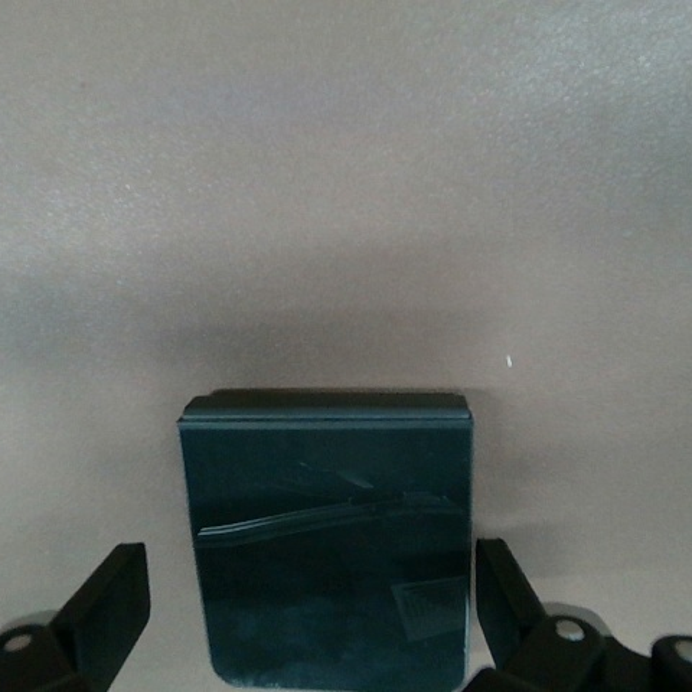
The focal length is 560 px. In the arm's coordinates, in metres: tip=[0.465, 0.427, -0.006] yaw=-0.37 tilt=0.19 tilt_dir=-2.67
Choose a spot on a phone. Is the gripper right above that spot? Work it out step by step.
Phone: pixel (325, 535)
Spot straight below the gripper: (312, 551)
Gap right in the image ~ 0.007 m
Gap up in the image ~ 0.020 m
Image right, in the arm's axes = (cos(yaw), sin(yaw)) = (cos(-0.37), sin(-0.37)) = (0.932, -0.362)
Image up, in the arm's axes = (-sin(yaw), cos(yaw)) = (0.362, 0.932)
Move = gap right * image right + gap up * image up = 0.007 * (0.932, -0.362) + 0.020 * (0.362, 0.932) = (0.014, 0.016) m
Target = tip + move = (0.465, 0.427) + (0.014, 0.016) = (0.479, 0.443) m
Distance to move = sqrt(0.014**2 + 0.016**2) = 0.021 m
Lined up (within 0.02 m)? 0.021 >= 0.02, so no
